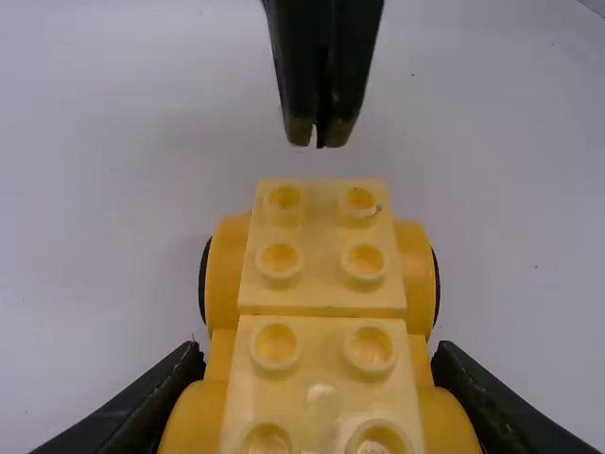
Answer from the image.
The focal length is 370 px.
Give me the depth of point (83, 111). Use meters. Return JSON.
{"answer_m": 0.18}

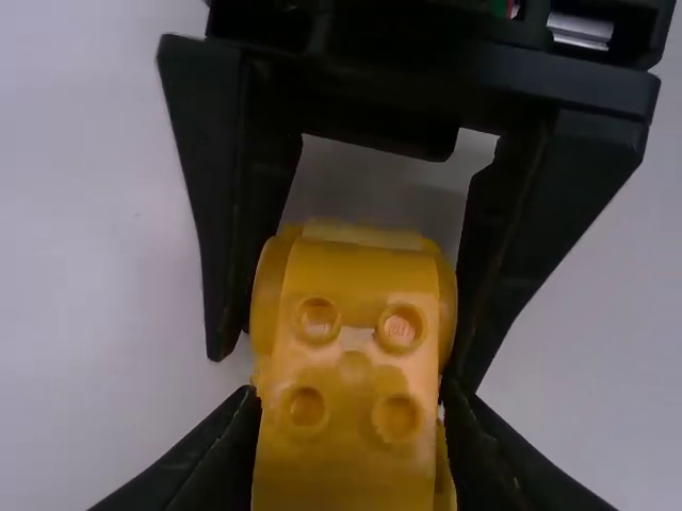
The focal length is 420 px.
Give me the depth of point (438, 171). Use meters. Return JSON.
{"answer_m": 0.16}

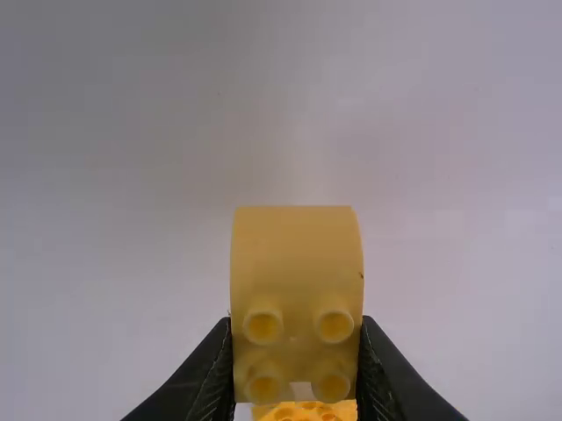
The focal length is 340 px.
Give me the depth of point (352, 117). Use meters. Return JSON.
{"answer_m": 0.13}

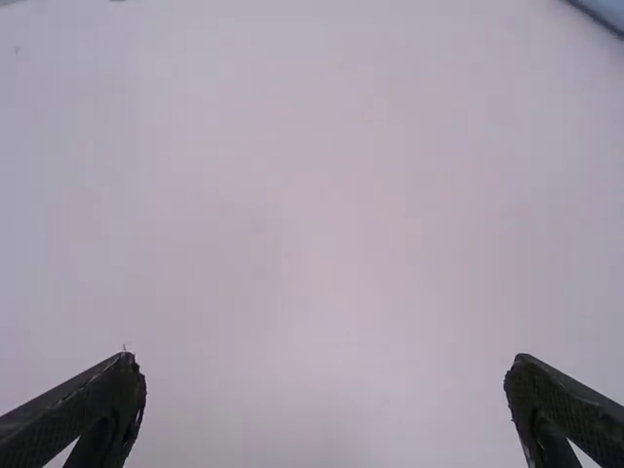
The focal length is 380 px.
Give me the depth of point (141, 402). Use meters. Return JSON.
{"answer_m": 0.10}

